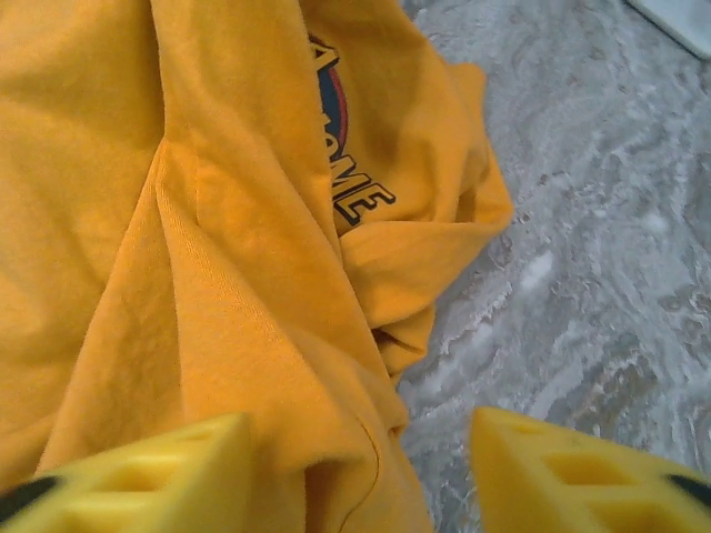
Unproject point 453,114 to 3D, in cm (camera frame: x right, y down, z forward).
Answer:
(4.5, -7.1, 20.3)

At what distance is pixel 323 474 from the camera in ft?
0.346

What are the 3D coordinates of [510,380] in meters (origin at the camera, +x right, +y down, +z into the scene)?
(0.081, 0.060, 0.228)

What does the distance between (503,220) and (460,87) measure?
0.085 m

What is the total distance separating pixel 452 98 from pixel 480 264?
9.1 cm

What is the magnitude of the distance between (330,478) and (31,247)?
0.107 meters

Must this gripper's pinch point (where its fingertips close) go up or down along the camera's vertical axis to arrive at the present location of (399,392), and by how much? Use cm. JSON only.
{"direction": "down", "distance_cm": 2.5}

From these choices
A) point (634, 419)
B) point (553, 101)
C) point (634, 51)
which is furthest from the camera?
point (634, 51)

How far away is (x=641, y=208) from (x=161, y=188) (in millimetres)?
303

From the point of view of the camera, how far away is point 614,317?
10.24 inches

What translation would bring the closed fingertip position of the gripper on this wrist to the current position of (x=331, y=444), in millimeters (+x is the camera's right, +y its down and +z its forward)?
(-7, 5, 4)

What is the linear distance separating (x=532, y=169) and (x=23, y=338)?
273 mm

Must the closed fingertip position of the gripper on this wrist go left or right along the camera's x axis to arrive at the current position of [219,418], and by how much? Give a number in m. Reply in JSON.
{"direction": "left", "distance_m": 0.029}

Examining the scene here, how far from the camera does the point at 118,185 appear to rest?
0.139 m

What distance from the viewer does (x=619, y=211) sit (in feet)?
0.945

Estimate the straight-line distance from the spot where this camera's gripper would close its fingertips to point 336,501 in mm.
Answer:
26

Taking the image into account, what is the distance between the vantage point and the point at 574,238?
0.886 feet

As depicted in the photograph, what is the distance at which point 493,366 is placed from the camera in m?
0.228

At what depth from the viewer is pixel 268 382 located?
108mm

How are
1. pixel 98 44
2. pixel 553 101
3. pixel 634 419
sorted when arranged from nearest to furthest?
pixel 98 44 < pixel 634 419 < pixel 553 101

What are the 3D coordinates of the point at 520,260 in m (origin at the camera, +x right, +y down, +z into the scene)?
(0.096, -0.004, 0.253)

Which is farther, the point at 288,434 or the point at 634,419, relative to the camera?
the point at 634,419

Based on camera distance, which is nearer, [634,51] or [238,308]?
[238,308]

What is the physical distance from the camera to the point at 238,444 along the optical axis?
8.4cm

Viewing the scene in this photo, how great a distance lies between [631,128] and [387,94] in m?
0.208

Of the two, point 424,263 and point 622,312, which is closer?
point 424,263

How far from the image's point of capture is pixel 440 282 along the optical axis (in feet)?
0.633
